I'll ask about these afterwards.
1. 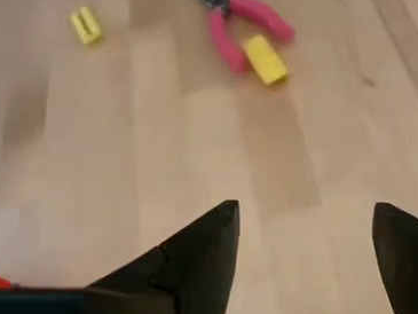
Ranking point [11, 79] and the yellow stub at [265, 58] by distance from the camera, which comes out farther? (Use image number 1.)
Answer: Farther: point [11, 79]
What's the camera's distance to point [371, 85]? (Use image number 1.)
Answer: 0.281 m, roughly.
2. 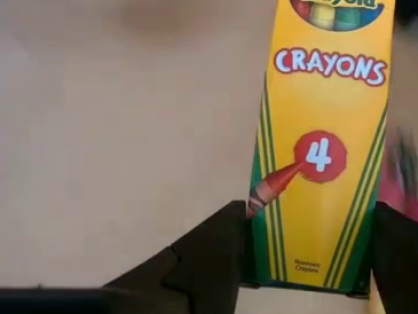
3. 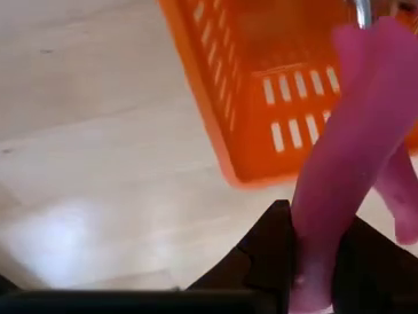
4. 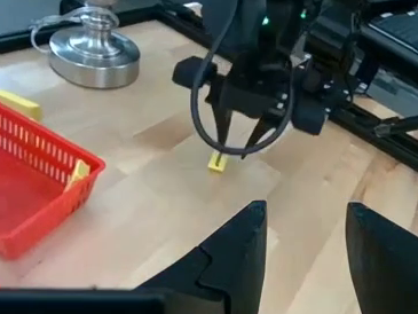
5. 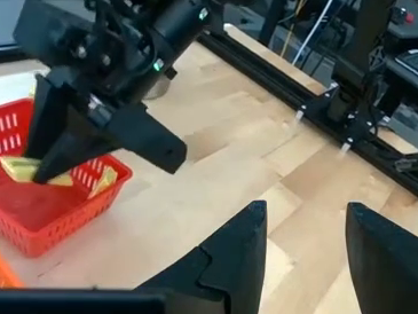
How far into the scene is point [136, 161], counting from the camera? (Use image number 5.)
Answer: Around 0.494 m.
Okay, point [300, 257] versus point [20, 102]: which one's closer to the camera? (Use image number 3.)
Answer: I'd say point [300, 257].
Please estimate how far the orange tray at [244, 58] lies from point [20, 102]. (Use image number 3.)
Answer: My estimate is 0.104 m.
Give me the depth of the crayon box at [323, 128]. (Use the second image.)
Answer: Looks like 0.101 m.
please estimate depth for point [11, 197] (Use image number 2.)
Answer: It's about 0.195 m away.
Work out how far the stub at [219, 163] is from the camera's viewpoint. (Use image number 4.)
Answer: Depth: 0.510 m.
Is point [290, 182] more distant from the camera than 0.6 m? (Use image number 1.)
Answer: nope
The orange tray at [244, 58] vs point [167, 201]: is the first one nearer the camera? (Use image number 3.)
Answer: yep
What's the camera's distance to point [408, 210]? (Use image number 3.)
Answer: It's about 0.123 m away.
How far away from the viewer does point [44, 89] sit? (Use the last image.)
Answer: I'd estimate 0.321 m.
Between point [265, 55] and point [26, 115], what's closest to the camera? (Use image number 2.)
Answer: The nearer one is point [26, 115].
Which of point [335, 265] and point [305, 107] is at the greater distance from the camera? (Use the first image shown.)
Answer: Point [305, 107] lies farther out.
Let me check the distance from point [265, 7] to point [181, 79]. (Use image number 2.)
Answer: 0.132 m or so.
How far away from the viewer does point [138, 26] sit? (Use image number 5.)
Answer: Looks like 0.287 m.
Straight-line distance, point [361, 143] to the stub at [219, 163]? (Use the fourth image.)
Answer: It comes to 0.292 m.
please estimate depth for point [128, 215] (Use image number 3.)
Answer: 0.242 m.
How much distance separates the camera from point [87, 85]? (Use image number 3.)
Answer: It's roughly 0.176 m from the lens.
